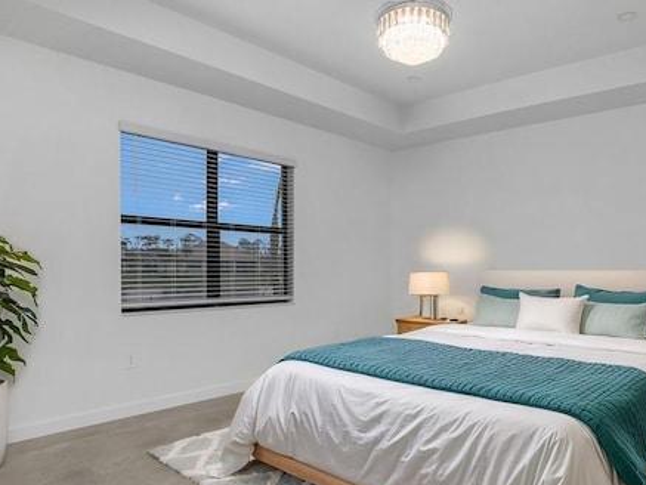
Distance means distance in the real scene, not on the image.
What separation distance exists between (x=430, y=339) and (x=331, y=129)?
2584 millimetres

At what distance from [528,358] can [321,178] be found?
307cm

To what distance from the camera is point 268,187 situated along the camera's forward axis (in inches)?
187

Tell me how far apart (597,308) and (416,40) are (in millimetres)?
2339

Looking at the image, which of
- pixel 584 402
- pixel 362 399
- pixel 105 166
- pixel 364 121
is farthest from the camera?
pixel 364 121

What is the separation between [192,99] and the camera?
416cm

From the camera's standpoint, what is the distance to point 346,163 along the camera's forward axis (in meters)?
5.35

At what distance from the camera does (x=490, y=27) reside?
3.38 m

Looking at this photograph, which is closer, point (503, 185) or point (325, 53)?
point (325, 53)

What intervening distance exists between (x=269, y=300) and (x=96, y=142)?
192 cm

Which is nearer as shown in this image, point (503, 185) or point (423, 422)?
point (423, 422)

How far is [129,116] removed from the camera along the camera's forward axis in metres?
3.83

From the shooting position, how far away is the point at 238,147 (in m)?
4.46

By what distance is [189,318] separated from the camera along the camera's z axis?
4.10 metres

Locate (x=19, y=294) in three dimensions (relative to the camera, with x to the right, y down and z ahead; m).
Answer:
(-1.90, 0.34, 3.34)

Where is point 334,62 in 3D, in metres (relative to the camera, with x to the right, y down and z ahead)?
(0.11, -1.46, 4.11)

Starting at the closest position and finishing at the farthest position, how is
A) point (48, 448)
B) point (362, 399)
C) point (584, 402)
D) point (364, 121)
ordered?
point (584, 402), point (362, 399), point (48, 448), point (364, 121)

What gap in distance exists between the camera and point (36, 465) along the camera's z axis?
9.45 ft

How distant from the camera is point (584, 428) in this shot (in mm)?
1624

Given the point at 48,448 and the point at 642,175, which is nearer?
the point at 48,448

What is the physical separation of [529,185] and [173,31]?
3.30m

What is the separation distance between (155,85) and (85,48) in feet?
1.93

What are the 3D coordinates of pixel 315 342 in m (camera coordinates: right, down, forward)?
(-0.06, 1.02, 4.99)
